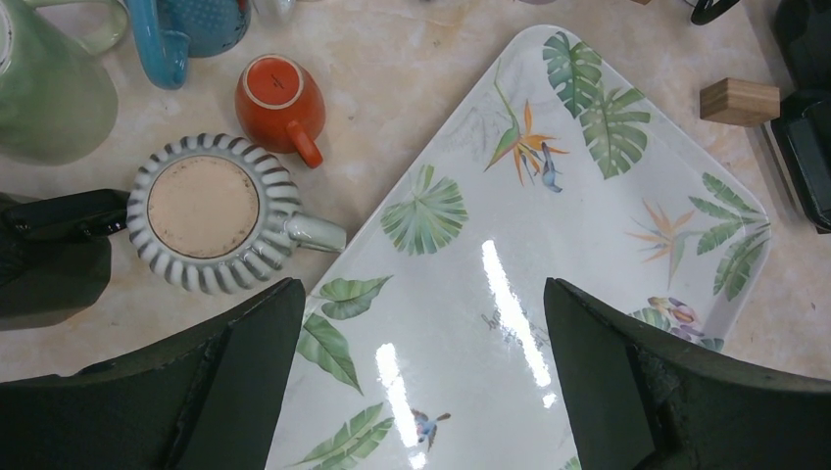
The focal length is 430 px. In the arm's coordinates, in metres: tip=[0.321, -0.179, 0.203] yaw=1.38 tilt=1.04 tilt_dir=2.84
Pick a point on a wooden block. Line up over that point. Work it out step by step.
Wooden block: at (740, 103)
Spot straight below the gripper: (375, 297)
Error right in the picture: about 0.326 m
Error up in the picture: about 0.177 m
Picture right, in the arm's axes = (cos(yaw), sin(yaw)) = (cos(1.38), sin(1.38)) = (0.190, 0.982)
Picture up, in the arm's axes = (-sin(yaw), cos(yaw)) = (-0.982, 0.190)
Move = error right * picture right + error up * picture up = 0.326 * (0.190, 0.982) + 0.177 * (-0.982, 0.190) = (-0.112, 0.354) m
Target = tip + move = (0.321, -0.179) + (-0.112, 0.354) = (0.209, 0.175) m
Distance to move = sqrt((-0.112)^2 + 0.354^2) = 0.371 m
Lined up before moving (within 0.02 m)? 0.371 >= 0.02, so no
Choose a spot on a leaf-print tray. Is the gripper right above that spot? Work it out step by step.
Leaf-print tray: at (561, 186)
Spot straight below the gripper: (375, 297)
Error right in the picture: about 0.156 m
Error up in the picture: about 0.095 m
Picture right, in the arm's axes = (cos(yaw), sin(yaw)) = (cos(1.38), sin(1.38)) = (0.190, 0.982)
Picture up, in the arm's axes = (-sin(yaw), cos(yaw)) = (-0.982, 0.190)
Move = error right * picture right + error up * picture up = 0.156 * (0.190, 0.982) + 0.095 * (-0.982, 0.190) = (-0.064, 0.171) m
Target = tip + move = (0.321, -0.179) + (-0.064, 0.171) = (0.257, -0.008) m
Distance to move = sqrt((-0.064)^2 + 0.171^2) = 0.183 m
Lined up (within 0.02 m)? 0.183 >= 0.02, so no
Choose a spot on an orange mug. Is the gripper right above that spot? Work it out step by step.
Orange mug: at (278, 98)
Spot straight below the gripper: (375, 297)
Error right in the picture: about -0.071 m
Error up in the picture: about 0.127 m
Picture right, in the arm's axes = (cos(yaw), sin(yaw)) = (cos(1.38), sin(1.38)) = (0.190, 0.982)
Picture up, in the arm's axes = (-sin(yaw), cos(yaw)) = (-0.982, 0.190)
Move = error right * picture right + error up * picture up = -0.071 * (0.190, 0.982) + 0.127 * (-0.982, 0.190) = (-0.138, -0.046) m
Target = tip + move = (0.321, -0.179) + (-0.138, -0.046) = (0.183, -0.225) m
Distance to move = sqrt((-0.138)^2 + (-0.046)^2) = 0.145 m
Lined up (within 0.02 m)? 0.145 >= 0.02, so no
